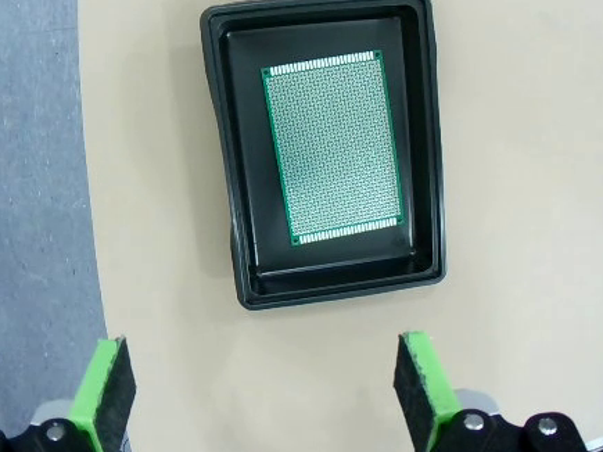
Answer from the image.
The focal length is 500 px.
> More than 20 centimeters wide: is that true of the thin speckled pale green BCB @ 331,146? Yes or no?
no
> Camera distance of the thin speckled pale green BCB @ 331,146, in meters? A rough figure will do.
0.32 meters
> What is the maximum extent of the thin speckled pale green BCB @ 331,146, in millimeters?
120 millimeters
